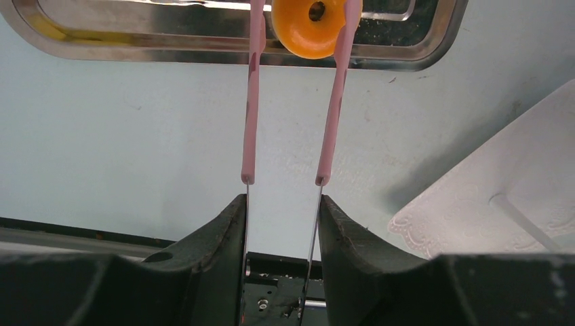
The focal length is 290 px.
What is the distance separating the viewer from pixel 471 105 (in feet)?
1.003

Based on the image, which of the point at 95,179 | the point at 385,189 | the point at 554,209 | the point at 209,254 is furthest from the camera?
the point at 554,209

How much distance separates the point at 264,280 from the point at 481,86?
1.136ft

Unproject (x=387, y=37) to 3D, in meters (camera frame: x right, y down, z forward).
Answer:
(0.086, -0.112, 0.256)

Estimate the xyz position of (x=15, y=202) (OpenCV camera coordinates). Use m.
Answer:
(-0.271, 0.039, 0.285)

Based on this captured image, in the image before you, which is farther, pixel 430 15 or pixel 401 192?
pixel 401 192

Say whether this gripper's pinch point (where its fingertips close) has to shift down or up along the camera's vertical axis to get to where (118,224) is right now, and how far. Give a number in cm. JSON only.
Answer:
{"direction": "down", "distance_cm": 4.9}

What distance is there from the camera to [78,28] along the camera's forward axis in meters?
0.217

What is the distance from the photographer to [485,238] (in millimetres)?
424

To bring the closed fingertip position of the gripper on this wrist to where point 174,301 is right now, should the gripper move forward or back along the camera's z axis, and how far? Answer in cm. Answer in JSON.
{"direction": "back", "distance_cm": 9.6}

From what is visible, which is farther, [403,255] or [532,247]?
[532,247]

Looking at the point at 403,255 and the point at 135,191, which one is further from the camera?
the point at 135,191

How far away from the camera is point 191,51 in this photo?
230 millimetres

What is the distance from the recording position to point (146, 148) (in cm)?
27.7

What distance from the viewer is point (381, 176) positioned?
1.106 ft

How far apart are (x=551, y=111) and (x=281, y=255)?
352 millimetres

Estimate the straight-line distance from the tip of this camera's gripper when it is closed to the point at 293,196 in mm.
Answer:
185

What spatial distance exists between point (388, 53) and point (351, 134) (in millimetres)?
83

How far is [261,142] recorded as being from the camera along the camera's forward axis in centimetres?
29.2

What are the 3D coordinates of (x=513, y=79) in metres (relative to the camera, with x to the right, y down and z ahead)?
(0.231, -0.087, 0.297)

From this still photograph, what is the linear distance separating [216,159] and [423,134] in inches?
8.74

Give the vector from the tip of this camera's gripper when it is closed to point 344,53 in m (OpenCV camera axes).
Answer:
(0.034, -0.080, 0.016)

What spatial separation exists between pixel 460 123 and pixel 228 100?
0.248 metres

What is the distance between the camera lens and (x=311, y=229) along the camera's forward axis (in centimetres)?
36.5

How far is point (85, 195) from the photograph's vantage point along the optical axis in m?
0.293

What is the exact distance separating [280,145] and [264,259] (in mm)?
169

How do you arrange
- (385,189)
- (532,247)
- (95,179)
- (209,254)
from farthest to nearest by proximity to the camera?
(532,247)
(385,189)
(95,179)
(209,254)
